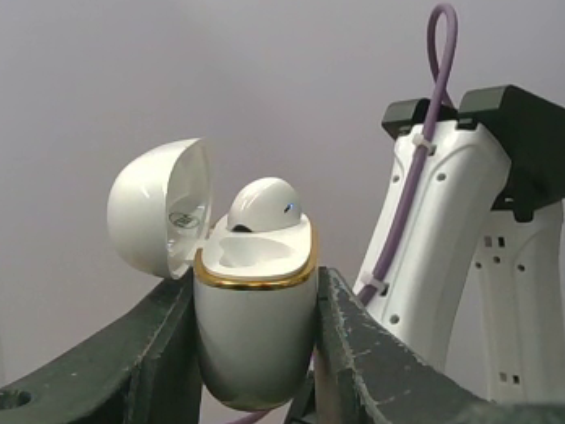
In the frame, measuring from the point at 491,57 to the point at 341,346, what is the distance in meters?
0.721

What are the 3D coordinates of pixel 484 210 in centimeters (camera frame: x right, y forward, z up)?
(12.6, 39.3, 0.1)

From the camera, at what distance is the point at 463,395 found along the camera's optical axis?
0.259 feet

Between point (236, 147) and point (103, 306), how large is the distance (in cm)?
32.1

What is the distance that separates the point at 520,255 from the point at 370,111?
39.1 cm

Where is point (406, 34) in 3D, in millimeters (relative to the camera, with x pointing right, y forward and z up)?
(154, 771, 219)

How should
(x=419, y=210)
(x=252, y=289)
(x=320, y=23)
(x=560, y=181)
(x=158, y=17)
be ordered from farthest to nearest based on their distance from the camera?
(x=158, y=17), (x=320, y=23), (x=560, y=181), (x=419, y=210), (x=252, y=289)

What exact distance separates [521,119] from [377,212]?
41.8cm

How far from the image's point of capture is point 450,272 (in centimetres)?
37.5

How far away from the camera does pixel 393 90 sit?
78.6 cm

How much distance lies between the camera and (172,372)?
98mm

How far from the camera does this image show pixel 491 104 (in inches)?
15.14

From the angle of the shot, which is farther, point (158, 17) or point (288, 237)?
point (158, 17)

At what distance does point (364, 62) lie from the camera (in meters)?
0.791

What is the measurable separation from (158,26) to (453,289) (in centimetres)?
64.1

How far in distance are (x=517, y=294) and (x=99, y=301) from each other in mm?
673

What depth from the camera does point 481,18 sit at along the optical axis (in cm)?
74.2

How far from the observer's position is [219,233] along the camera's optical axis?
4.95 inches

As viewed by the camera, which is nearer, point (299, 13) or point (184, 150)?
point (184, 150)

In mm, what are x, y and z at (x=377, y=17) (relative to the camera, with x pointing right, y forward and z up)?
(119, 779, 244)

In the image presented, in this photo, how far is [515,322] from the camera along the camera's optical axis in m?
0.454

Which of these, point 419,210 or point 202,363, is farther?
point 419,210

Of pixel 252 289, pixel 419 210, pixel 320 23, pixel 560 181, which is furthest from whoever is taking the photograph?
pixel 320 23
